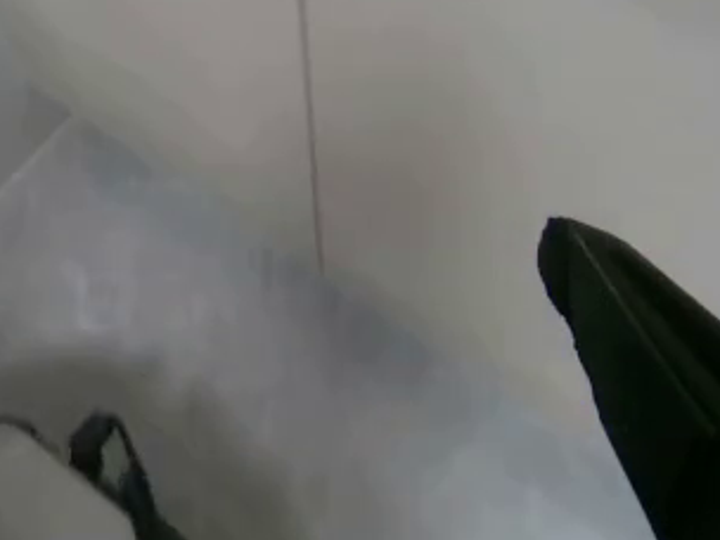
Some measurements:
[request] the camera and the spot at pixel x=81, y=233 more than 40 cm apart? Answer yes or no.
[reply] yes
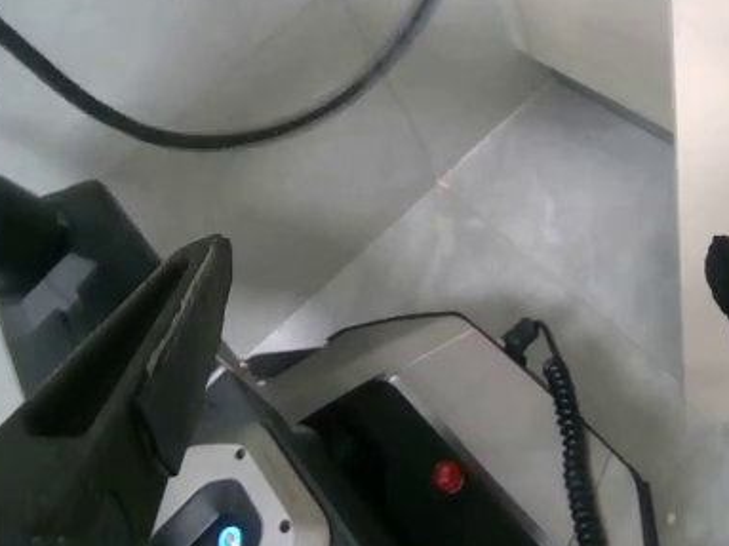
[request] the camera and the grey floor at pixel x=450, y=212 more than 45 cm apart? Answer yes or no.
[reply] yes
